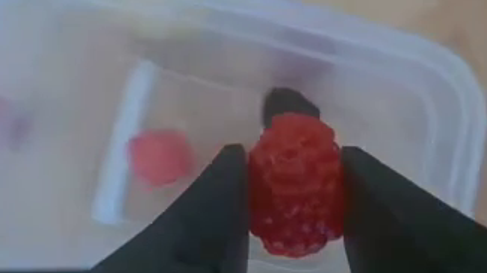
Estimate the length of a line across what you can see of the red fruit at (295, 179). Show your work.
Actual size ~ 2.9 cm
Endpoints: (292, 113), (300, 256)
Apparent size = sqrt((300 - 292)**2 + (256 - 113)**2) = 143 px
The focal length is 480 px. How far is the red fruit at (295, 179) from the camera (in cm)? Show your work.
Depth = focal length * actual size / apparent size = 480 * 2.9 / 143 = 9.7 cm
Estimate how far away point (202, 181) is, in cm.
8.5
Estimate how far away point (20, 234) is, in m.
0.240
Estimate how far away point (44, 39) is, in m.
0.253
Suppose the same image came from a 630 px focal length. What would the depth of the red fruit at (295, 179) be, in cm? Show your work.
Depth = focal length * actual size / apparent size = 630 * 2.9 / 143 = 12.8 cm
